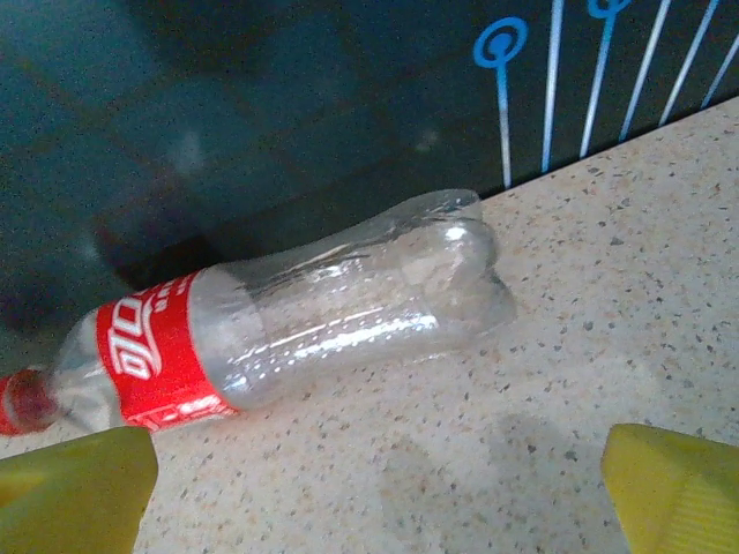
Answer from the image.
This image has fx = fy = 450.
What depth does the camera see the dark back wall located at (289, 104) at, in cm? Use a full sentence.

The distance between the camera and the dark back wall located at (289, 104) comes out to 14 centimetres.

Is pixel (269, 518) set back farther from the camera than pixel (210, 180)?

Yep.

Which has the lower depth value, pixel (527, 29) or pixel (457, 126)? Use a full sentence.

Between pixel (457, 126) and pixel (527, 29), the nearer to the camera turns out to be pixel (527, 29).

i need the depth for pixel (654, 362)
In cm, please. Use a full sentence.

Looking through the camera, pixel (654, 362) is about 18 centimetres away.

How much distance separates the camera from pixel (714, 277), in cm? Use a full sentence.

Along the camera's viewing axis, pixel (714, 277) is 18 centimetres out.

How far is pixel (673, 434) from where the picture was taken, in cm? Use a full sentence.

Relative to the camera, pixel (673, 434) sits at a depth of 8 centimetres.

